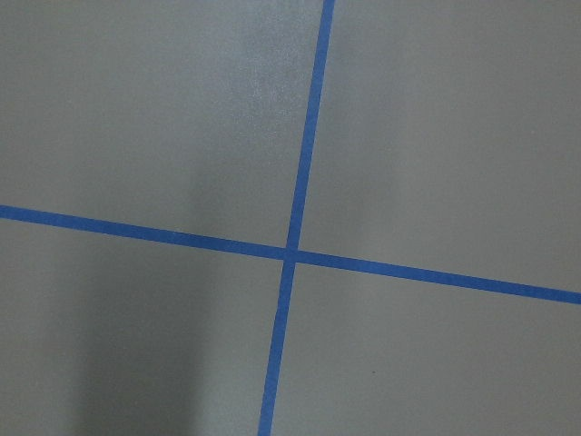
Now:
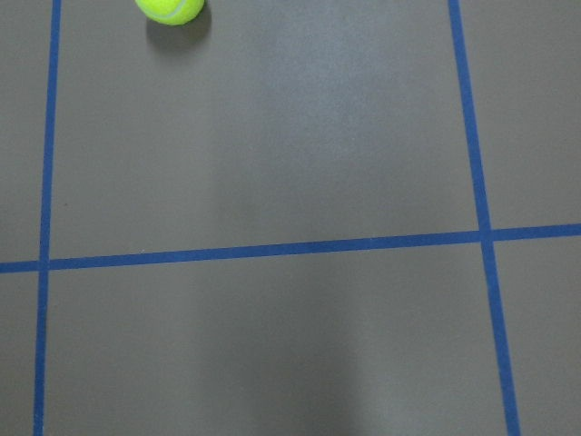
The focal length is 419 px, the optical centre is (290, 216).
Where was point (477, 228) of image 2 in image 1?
[283, 245]
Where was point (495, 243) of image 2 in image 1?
[298, 265]
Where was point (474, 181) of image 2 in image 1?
[295, 197]
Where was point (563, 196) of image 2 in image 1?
[373, 233]
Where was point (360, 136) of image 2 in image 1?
[194, 119]
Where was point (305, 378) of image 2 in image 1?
[59, 365]
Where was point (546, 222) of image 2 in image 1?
[352, 254]
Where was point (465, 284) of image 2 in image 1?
[256, 299]
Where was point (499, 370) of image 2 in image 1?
[266, 392]
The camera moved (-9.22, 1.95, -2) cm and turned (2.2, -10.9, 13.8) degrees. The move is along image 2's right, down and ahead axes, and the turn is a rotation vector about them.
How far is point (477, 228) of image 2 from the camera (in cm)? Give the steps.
Same point in image 1: (283, 245)
Lens distortion: small
Without the rotation = (283, 245) rotated by (-2.2, 10.9, -13.8) degrees = (372, 253)
Shift in x = 372 − 477 = -105 px
Pixels from centre = 372 − 290 = 82 px
Depth = (focal length × move right − pixels from centre × move ahead) ÷ shift = (419 × (-9.22) − 82 × (-2)) ÷ (-105) = (-3863.18 − (-164)) ÷ (-105) = -3699.18 ÷ (-105) = 35.2 cm
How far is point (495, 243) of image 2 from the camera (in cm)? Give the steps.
Same point in image 1: (298, 265)
Lens distortion: small
Without the rotation = (298, 265) rotated by (-2.2, 10.9, -13.8) degrees = (392, 270)
Shift in x = 392 − 495 = -103 px
Pixels from centre = 392 − 290 = 102 px
Depth = (focal length × move right − pixels from centre × move ahead) ÷ shift = (419 × (-9.22) − 102 × (-2)) ÷ (-103) = (-3863.18 − (-204)) ÷ (-103) = -3659.18 ÷ (-103) = 35.5 cm
